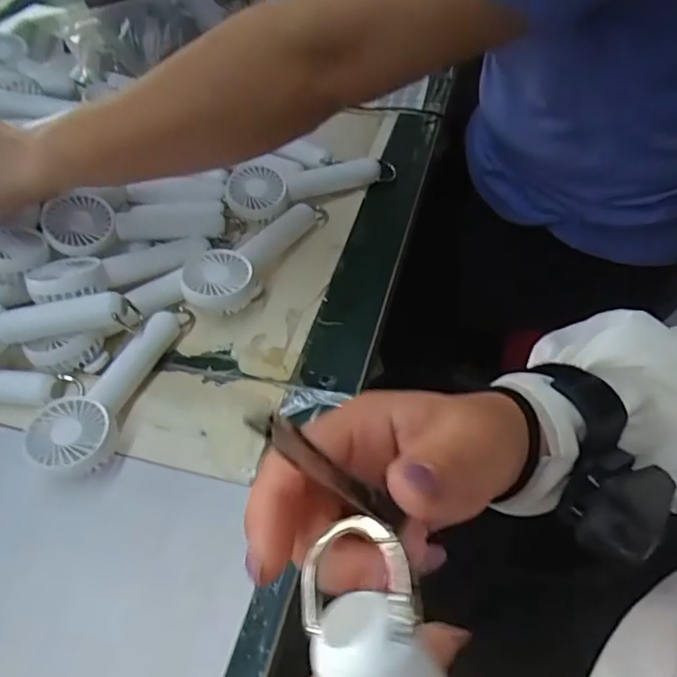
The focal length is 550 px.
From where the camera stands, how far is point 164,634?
327 mm

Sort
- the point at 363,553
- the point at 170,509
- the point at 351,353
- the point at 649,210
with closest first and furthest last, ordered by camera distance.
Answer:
the point at 363,553 < the point at 170,509 < the point at 351,353 < the point at 649,210

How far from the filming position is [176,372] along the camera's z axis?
1.423 ft

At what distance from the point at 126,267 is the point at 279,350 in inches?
5.92

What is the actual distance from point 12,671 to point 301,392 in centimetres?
24.0

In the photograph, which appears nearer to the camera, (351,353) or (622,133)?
(351,353)

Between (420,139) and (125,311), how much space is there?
365mm

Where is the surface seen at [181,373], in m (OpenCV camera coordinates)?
(-0.122, 0.027, 0.432)

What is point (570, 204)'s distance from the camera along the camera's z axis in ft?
1.889

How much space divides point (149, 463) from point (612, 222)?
49.6 cm

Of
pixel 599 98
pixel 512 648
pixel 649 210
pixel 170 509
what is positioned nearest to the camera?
pixel 512 648

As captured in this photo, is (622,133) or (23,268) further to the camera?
(622,133)

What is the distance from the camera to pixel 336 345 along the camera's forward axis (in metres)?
0.436

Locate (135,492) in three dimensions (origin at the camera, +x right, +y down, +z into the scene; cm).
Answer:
(-13.9, 10.6, 38.1)

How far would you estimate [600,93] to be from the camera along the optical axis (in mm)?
476

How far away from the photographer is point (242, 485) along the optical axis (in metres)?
0.371

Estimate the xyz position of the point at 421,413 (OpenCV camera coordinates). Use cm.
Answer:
(3.2, 2.8, 21.0)

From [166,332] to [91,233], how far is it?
115 mm

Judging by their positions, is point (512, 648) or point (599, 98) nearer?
point (512, 648)

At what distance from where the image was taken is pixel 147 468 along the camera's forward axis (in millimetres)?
388

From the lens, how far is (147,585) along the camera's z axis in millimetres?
346

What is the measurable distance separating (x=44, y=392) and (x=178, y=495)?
0.139m

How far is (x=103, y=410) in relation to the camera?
1.263 ft
